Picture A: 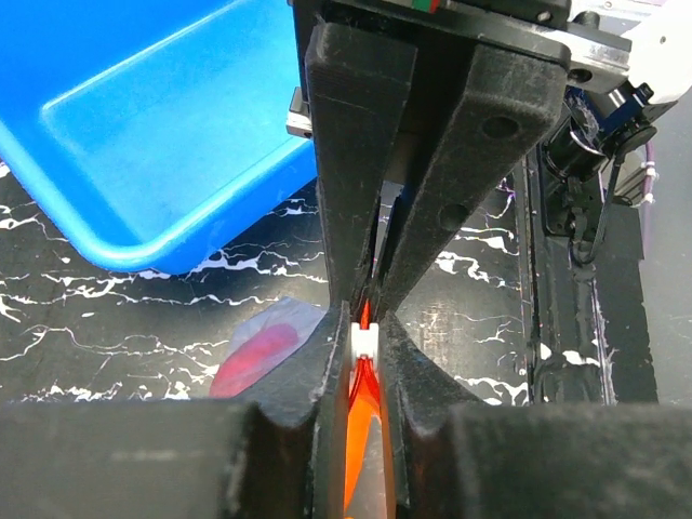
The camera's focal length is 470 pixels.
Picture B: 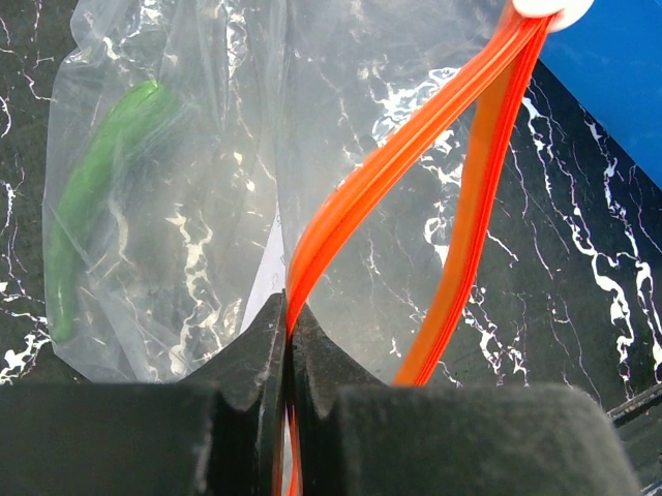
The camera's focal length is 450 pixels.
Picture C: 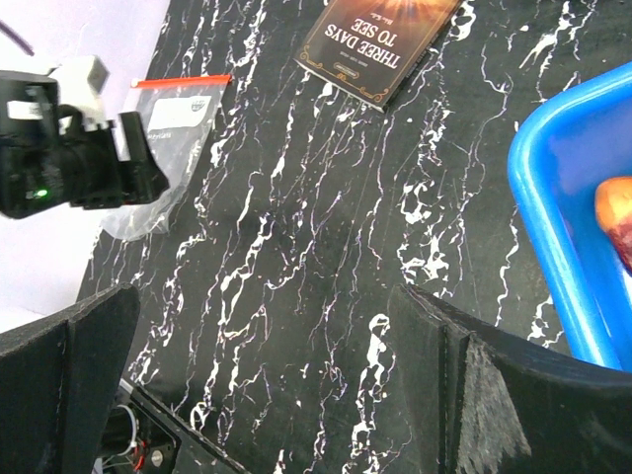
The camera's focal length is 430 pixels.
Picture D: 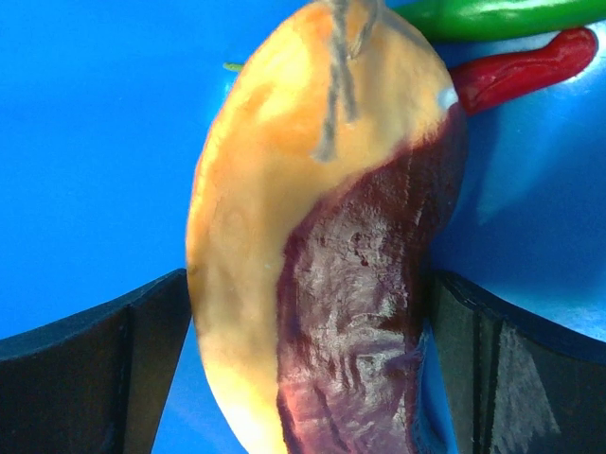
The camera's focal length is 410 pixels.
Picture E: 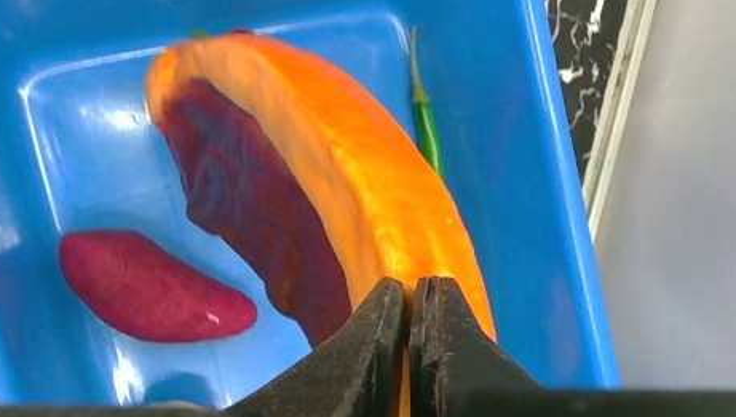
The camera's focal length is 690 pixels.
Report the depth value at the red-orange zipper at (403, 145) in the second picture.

10.6 centimetres

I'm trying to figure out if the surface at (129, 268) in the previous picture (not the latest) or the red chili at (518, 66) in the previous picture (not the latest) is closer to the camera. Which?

the red chili at (518, 66) in the previous picture (not the latest)

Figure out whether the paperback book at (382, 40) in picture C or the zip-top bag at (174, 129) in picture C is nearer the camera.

the paperback book

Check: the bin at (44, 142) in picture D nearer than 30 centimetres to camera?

yes

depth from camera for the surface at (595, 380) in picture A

44.1 centimetres

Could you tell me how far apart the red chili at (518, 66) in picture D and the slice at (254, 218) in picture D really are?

8.1 centimetres

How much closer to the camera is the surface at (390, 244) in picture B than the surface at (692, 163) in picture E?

13.4 centimetres

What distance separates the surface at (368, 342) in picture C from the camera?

41.9 centimetres

